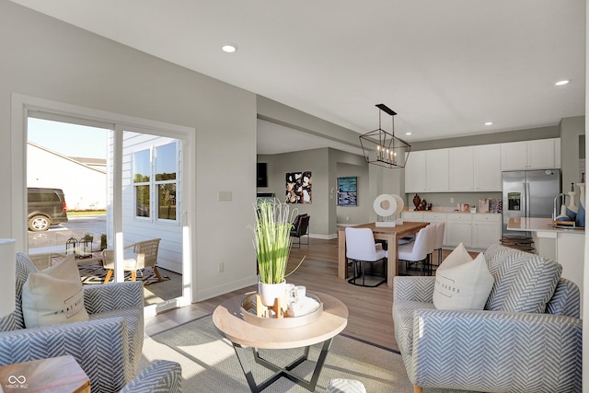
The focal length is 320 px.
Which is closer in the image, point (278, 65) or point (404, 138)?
point (278, 65)

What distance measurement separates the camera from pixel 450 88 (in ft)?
13.3

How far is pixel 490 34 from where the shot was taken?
2705mm

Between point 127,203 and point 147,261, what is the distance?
691 mm

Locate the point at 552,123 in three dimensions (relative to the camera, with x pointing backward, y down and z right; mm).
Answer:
(-5863, -1321, 4691)

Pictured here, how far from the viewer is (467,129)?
6.36 m

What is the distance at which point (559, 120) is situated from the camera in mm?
5590

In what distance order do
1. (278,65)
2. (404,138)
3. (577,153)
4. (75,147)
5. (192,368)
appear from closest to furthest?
(192,368)
(75,147)
(278,65)
(577,153)
(404,138)

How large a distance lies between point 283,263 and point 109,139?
2.20 meters

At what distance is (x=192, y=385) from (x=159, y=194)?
2086 millimetres

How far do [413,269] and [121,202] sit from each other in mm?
4285

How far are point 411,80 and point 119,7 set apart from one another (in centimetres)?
300

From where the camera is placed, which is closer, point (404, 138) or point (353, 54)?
point (353, 54)

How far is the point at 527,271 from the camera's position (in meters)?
1.66

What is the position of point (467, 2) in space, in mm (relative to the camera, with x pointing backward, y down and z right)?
(-2262, -1361, 1216)

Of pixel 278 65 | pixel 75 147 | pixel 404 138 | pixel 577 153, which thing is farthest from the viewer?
pixel 404 138

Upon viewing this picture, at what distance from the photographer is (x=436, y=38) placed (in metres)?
2.77

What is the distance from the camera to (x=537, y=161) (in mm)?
6047

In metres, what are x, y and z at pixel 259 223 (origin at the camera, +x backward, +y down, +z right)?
(-1.84, 0.15, -0.20)

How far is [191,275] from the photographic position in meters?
3.54

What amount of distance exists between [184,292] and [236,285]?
0.71 metres

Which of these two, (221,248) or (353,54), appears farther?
(221,248)

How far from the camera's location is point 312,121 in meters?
5.49
